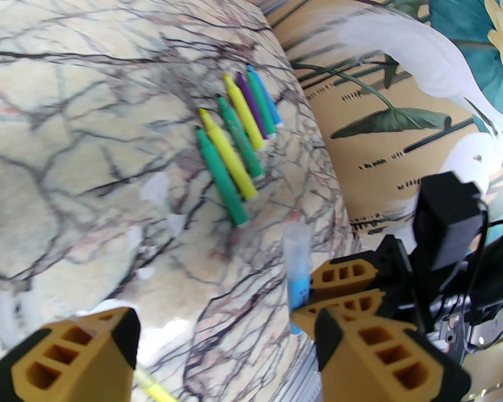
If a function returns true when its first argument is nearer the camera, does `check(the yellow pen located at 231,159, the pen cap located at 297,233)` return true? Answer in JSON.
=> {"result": "no"}
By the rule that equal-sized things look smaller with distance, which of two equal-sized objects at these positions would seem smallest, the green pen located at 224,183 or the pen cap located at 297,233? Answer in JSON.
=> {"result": "the green pen"}
